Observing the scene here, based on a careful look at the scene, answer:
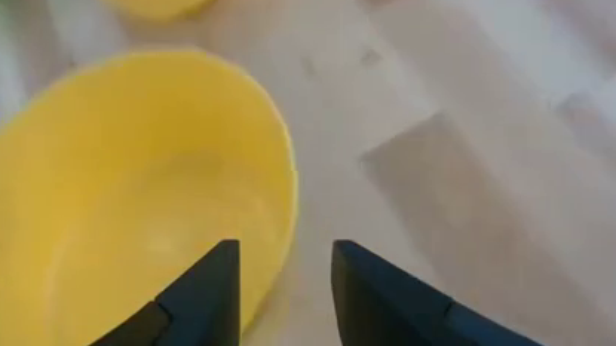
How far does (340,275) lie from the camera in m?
0.100

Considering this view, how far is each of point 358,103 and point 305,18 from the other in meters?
0.068

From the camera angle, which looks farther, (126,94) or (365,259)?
(126,94)

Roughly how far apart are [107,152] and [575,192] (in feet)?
0.662

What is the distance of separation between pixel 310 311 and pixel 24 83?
25.7cm

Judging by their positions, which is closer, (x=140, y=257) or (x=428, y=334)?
(x=428, y=334)

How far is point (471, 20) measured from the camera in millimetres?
271

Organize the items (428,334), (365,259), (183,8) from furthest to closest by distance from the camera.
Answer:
1. (183,8)
2. (365,259)
3. (428,334)

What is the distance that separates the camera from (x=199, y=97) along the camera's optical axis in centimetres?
16.6

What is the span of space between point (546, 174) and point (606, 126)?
0.114 feet

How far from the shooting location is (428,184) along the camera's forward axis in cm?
24.2

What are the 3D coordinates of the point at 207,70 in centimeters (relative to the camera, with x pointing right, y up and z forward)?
(-3.3, 3.4, 15.6)

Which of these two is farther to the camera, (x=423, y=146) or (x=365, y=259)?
(x=423, y=146)

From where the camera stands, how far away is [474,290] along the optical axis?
0.724 ft

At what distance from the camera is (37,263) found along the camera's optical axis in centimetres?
16.5

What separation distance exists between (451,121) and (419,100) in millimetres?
20

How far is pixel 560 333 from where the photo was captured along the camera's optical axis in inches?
8.24

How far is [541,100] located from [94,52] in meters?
0.272

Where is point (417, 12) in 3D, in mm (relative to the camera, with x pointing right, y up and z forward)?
(60, 89, 279)

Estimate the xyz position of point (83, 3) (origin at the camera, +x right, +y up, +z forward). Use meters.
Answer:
(-0.165, 0.125, 0.337)

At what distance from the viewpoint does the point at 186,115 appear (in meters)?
0.173

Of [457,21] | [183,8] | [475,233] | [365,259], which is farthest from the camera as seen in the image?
[183,8]

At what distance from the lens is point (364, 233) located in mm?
238
